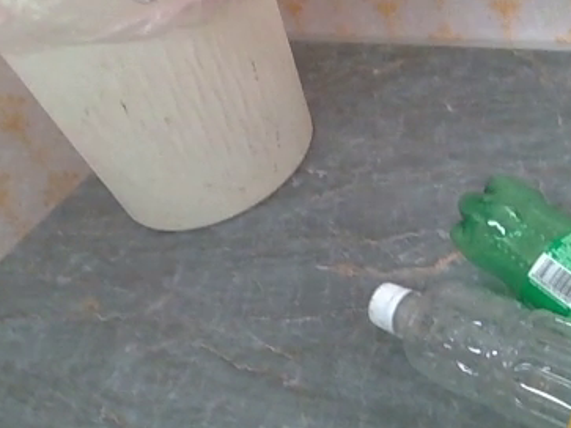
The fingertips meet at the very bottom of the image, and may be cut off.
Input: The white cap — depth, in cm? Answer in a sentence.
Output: In camera coordinates, the white cap has a depth of 39.4cm.
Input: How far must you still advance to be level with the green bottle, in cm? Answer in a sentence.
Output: In the pointing direction, the distance still to close between the jaws and the green bottle is 23.0cm.
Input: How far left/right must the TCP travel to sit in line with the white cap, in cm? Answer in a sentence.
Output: To be in line with the white cap, the fingertips should slide 8.2cm to the right.
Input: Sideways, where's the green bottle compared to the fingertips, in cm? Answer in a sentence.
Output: The lateral offset of the green bottle from the gripper fingertips is 17.0cm to the right.
